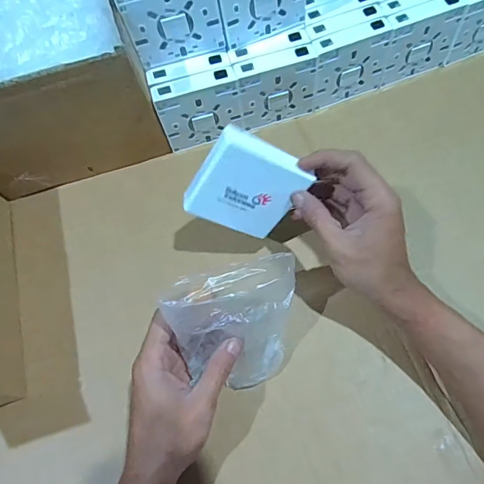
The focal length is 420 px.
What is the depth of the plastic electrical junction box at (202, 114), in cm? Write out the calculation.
Edges: (158, 118), (238, 96)
Real size ≈ 9.0 cm
Size in pixels = √((238 − 158)² + (118 − 96)²) = 83 px
Distance = focal length × real size / size in pixels = 420 × 9.0 / 83 = 45.5 cm
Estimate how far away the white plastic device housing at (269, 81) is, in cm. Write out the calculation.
Edges: (310, 45), (237, 125)
Real size ≈ 11.9 cm
Size in pixels = √((310 − 237)² + (125 − 45)²) = 108 px
Distance = focal length × real size / size in pixels = 420 × 11.9 / 108 = 46.3 cm
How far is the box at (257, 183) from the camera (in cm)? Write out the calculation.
Edges: (193, 177), (303, 232)
Real size ≈ 10.6 cm
Size in pixels = √((303 − 193)² + (232 − 177)²) = 123 px
Distance = focal length × real size / size in pixels = 420 × 10.6 / 123 = 36.2 cm
